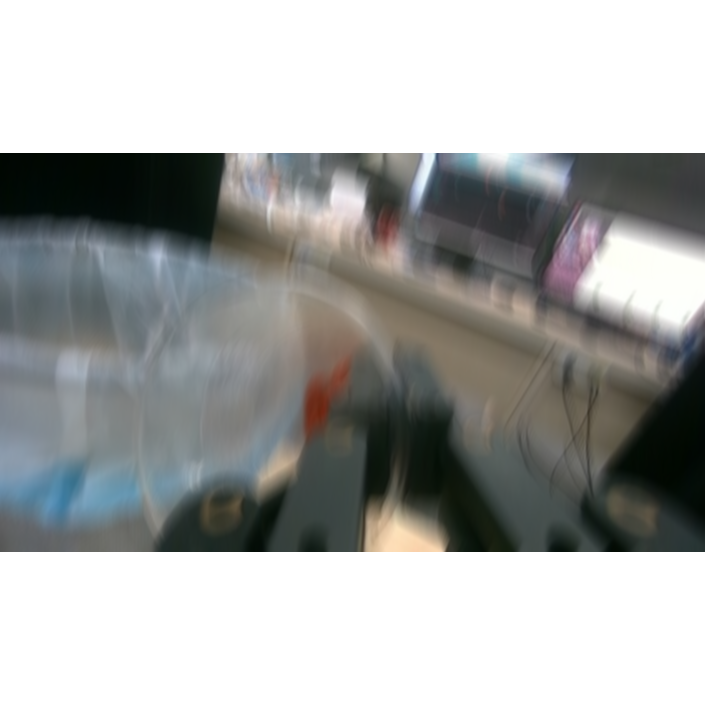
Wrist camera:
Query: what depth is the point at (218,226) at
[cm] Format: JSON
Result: {"answer_cm": 171}
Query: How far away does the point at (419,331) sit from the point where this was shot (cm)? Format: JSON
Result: {"answer_cm": 154}
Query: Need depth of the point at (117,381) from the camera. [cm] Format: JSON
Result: {"answer_cm": 16}
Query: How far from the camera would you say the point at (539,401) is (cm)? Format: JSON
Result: {"answer_cm": 145}
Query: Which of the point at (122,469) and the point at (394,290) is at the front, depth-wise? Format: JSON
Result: {"answer": "point at (122,469)"}
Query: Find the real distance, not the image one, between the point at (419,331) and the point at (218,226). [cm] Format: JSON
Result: {"answer_cm": 107}
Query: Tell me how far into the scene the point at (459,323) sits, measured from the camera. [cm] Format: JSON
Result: {"answer_cm": 146}
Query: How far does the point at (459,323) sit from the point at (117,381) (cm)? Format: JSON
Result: {"answer_cm": 141}
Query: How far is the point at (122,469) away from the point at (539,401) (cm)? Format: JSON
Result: {"answer_cm": 154}
